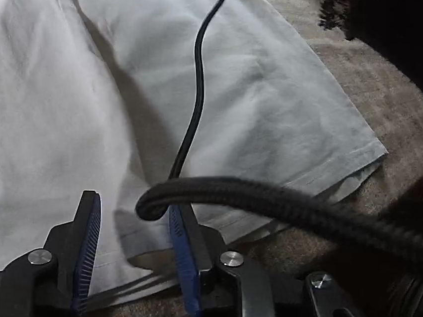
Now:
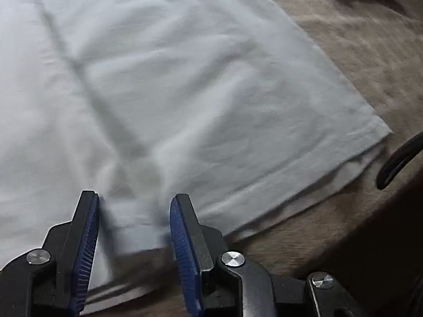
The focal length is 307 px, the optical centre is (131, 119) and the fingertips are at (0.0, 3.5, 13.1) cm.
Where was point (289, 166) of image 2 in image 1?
[301, 177]
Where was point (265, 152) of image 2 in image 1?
[283, 164]
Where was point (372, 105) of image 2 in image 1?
[372, 127]
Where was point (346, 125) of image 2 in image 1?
[349, 144]
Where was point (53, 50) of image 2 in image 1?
[93, 57]
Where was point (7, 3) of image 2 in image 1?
[45, 5]
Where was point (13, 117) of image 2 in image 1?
[60, 120]
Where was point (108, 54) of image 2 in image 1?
[145, 65]
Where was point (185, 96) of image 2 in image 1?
[216, 110]
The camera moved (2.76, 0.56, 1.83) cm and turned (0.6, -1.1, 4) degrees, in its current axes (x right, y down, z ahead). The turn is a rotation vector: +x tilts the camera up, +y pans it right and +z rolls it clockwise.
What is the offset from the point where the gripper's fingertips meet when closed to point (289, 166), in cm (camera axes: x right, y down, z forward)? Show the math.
Match in image 1: (301, 177)
Lens distortion: too large to triangulate
Depth by eye ~ 15.3 cm
Right of the camera ~ 8.8 cm
Down from the camera ~ 2.6 cm
From the fingertips = (right, down, depth) - fingertips = (8.8, 2.6, 15.3) - (0.0, 3.5, 13.1) = (8.8, -0.9, 2.2) cm
Between the fingers? no
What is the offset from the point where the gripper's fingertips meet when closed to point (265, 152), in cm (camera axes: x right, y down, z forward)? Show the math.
Match in image 1: (283, 164)
Lens distortion: too large to triangulate
Depth by eye ~ 15.7 cm
Right of the camera ~ 7.4 cm
Down from the camera ~ 1.8 cm
From the fingertips = (right, down, depth) - fingertips = (7.4, 1.8, 15.7) - (0.0, 3.5, 13.1) = (7.4, -1.7, 2.6) cm
Between the fingers? no
